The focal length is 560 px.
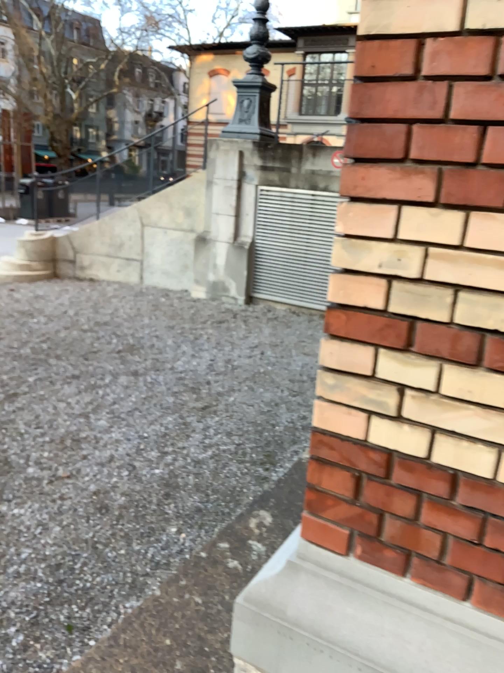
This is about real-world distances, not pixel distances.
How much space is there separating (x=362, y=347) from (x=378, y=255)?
189 mm

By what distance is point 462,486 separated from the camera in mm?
1104

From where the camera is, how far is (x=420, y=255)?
105cm

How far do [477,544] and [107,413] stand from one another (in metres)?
3.31

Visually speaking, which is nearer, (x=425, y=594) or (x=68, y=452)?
(x=425, y=594)

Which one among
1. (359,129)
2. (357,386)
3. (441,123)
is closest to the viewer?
(441,123)

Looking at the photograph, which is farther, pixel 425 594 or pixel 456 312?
pixel 425 594

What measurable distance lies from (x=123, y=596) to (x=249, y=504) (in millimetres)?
896

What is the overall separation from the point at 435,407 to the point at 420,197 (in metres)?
0.40

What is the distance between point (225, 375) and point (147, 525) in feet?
7.39

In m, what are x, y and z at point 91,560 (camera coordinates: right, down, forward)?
(-0.71, 1.03, 2.52)

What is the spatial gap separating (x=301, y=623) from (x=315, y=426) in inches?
17.4

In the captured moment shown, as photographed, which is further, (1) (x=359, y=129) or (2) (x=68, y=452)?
(2) (x=68, y=452)

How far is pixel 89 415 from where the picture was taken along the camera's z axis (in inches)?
157

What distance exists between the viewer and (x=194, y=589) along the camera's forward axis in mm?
2357

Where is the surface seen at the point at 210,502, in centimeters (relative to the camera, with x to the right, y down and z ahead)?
(-22, 94, 304)

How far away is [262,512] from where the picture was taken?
9.65ft

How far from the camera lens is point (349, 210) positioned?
43.5 inches

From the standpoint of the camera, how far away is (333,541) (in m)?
1.27

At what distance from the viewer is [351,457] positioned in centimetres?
121

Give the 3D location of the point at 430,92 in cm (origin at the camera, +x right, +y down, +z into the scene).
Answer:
(32, -42, 99)

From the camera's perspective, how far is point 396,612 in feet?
3.95

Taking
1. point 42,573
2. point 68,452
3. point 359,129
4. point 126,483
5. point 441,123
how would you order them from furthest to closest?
point 68,452 → point 126,483 → point 42,573 → point 359,129 → point 441,123
